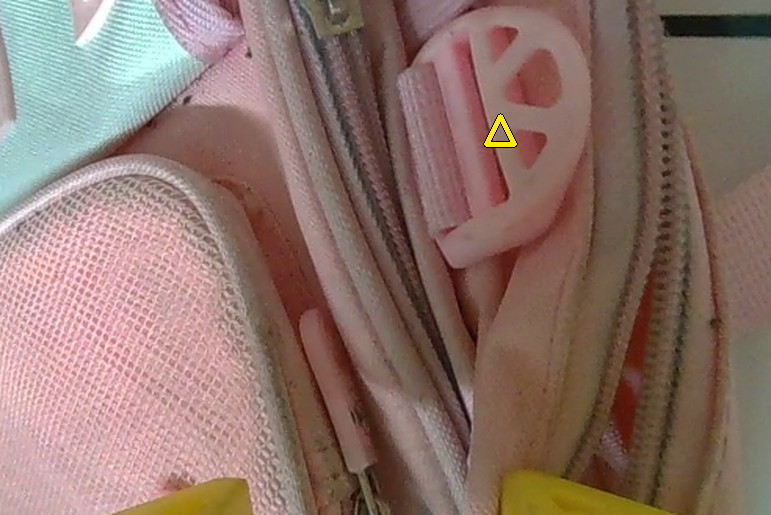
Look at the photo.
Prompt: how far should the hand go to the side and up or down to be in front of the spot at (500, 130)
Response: 19 millimetres right, 51 millimetres up

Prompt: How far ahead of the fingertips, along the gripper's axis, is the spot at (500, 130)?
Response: 23 millimetres

